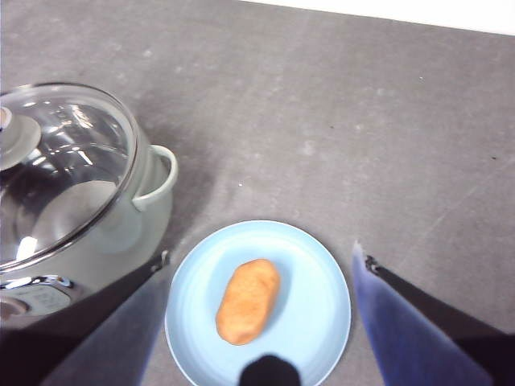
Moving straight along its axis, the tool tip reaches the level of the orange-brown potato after 18.1 cm.
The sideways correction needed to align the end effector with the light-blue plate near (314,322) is 5.5 cm to the right.
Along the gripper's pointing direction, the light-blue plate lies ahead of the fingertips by 20.1 cm.
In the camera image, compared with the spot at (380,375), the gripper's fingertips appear higher.
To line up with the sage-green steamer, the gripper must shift left.
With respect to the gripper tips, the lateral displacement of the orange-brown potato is 1.6 cm to the left.
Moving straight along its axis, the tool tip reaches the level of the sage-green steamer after 23.0 cm.
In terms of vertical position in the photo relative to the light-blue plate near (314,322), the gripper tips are further up.
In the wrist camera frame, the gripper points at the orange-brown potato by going down.
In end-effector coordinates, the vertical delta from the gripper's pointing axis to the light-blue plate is 20.2 cm down.
